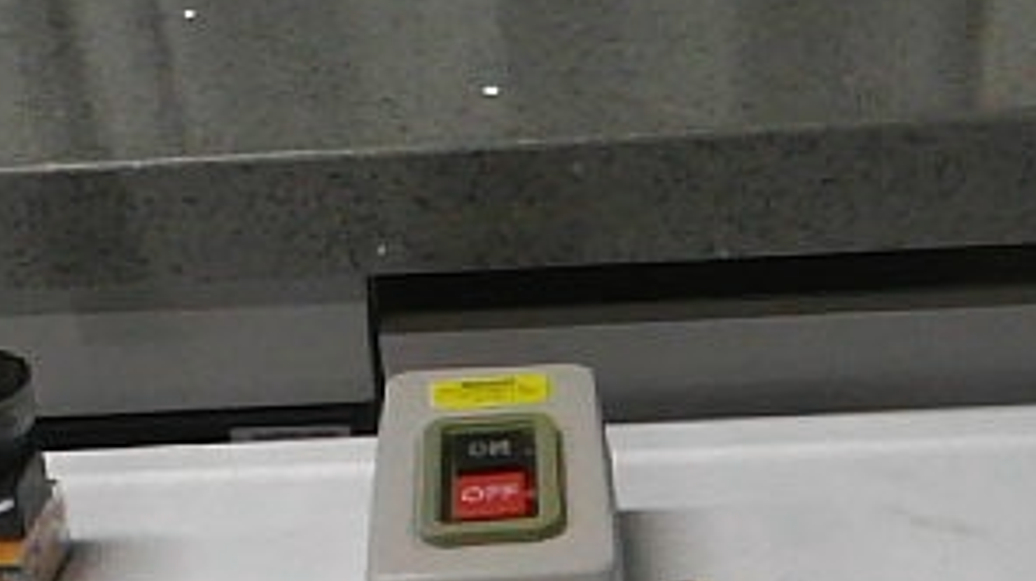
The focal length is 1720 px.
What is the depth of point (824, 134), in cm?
47.7
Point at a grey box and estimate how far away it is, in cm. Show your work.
Position in the image: (502, 554)
Opposite edges: (367, 557), (623, 553)
Apparent size = √((623 - 367)² + (557 - 553)²) = 256 px
Real size ≈ 5.7 cm
Depth = focal length · real size / apparent size = 1720 · 5.7 / 256 = 38.3 cm
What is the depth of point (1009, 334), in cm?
51.6
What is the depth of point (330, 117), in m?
0.52
